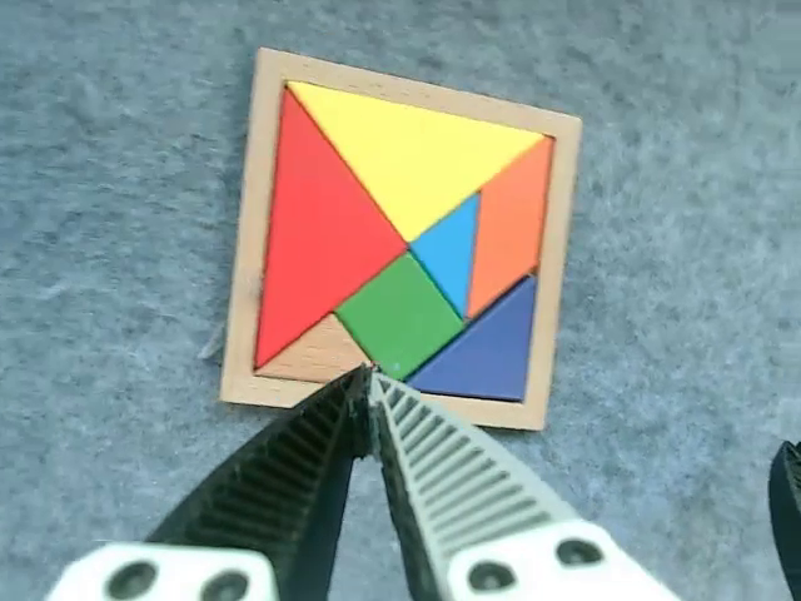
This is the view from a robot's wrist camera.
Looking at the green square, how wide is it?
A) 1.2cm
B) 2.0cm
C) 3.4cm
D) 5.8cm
C
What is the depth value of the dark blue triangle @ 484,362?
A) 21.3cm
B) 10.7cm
A
